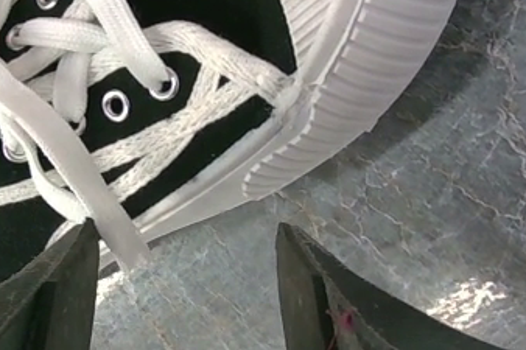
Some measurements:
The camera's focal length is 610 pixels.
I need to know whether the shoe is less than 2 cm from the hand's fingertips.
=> no
